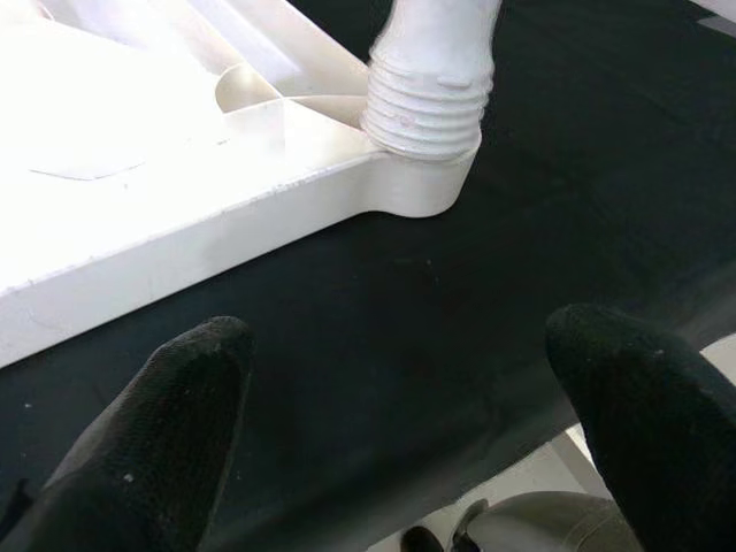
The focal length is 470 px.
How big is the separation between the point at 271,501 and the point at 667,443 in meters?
0.136

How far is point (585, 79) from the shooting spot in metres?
0.363

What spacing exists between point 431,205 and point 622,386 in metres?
0.170

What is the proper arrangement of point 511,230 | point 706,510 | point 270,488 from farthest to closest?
point 511,230
point 270,488
point 706,510

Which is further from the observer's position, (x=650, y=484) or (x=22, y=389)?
(x=22, y=389)

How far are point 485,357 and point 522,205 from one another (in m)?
0.101

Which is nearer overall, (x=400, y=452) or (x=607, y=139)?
(x=400, y=452)

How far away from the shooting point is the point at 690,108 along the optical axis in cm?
35.2

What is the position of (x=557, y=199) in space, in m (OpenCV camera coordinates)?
(0.106, -0.043, 0.268)

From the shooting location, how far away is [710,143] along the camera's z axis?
1.062 ft

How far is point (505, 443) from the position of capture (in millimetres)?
196

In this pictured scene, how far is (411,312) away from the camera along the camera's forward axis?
208 millimetres

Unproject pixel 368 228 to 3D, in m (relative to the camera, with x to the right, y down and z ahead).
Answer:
(-0.001, -0.023, 0.235)

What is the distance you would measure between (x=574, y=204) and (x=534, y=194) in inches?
0.92

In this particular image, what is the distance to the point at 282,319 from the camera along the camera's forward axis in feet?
0.651

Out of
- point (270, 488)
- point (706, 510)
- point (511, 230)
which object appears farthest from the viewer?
point (511, 230)

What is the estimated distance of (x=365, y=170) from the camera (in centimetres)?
21.4

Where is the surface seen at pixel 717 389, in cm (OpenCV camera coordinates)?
(4.8, 1.6, 6.5)

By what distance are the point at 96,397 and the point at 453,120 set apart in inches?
6.95

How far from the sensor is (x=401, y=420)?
18.3 centimetres

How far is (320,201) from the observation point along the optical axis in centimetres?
21.4

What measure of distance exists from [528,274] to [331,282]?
3.77 inches

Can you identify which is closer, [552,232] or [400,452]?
[400,452]
